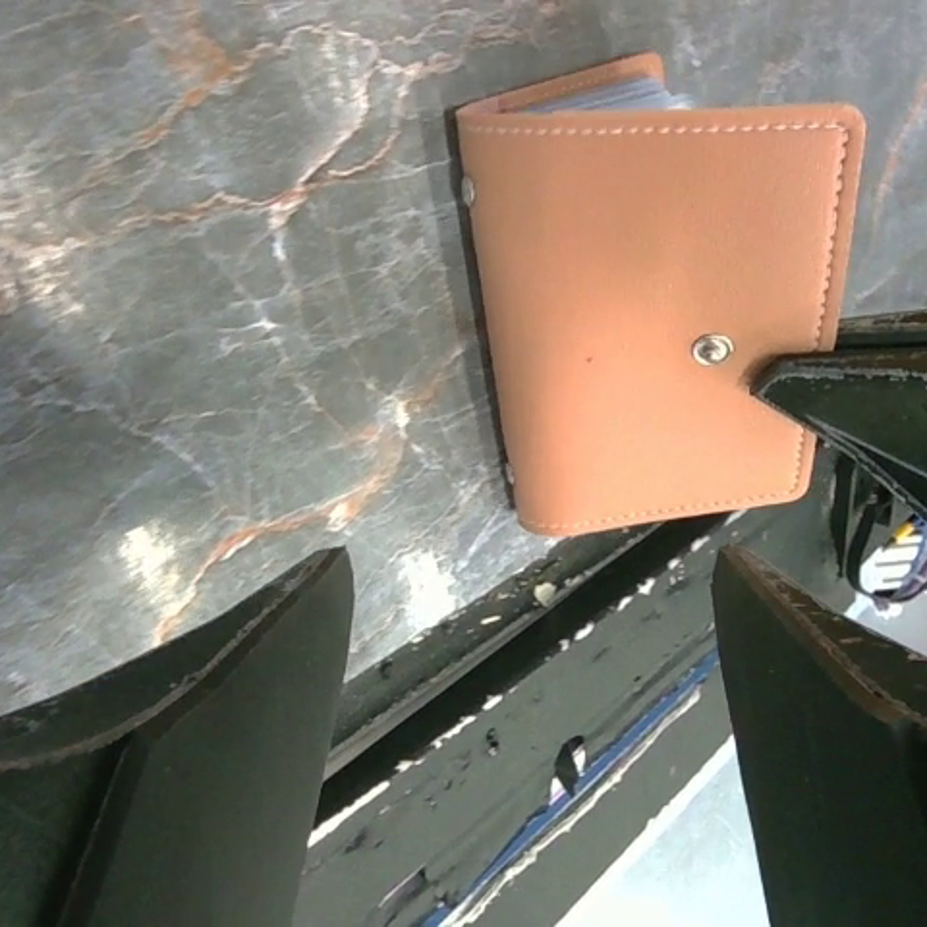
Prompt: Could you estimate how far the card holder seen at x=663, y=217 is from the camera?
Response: About 169 mm.

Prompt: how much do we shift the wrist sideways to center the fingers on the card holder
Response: 27 mm right.

